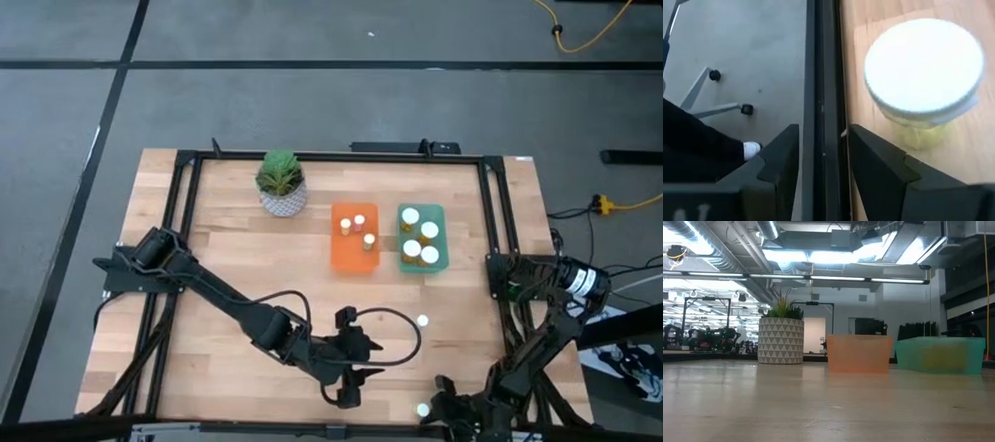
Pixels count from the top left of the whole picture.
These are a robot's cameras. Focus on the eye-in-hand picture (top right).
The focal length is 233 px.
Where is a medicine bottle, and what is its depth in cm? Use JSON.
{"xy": [926, 65], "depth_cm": 5.7}
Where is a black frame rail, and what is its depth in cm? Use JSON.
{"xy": [823, 49], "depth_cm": 14.7}
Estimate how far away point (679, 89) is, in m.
1.549
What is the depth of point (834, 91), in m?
0.133
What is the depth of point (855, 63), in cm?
13.8
